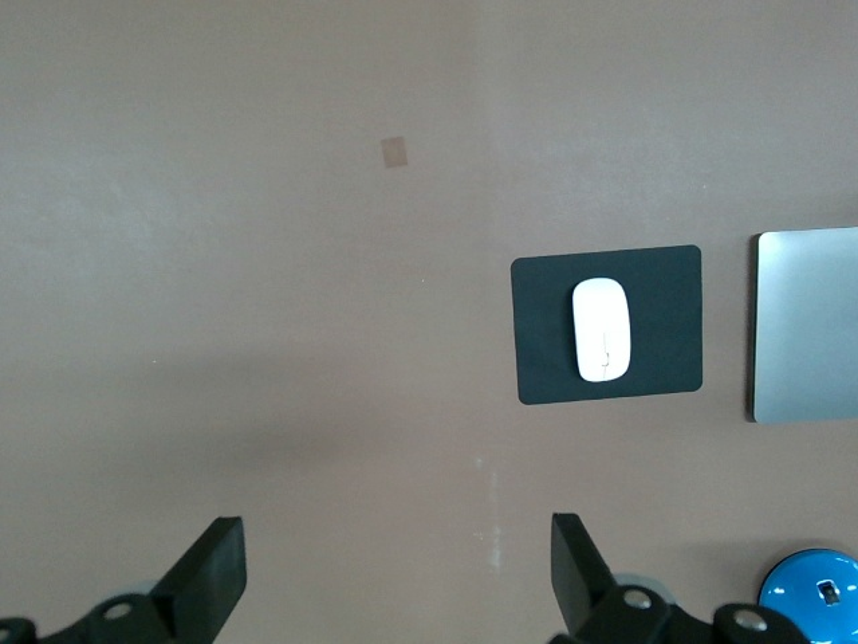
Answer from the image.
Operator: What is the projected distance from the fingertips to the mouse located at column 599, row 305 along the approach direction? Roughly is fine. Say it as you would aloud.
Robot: Fifteen inches
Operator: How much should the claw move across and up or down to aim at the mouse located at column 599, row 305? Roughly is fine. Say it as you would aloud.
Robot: Seven inches to the right / two inches up
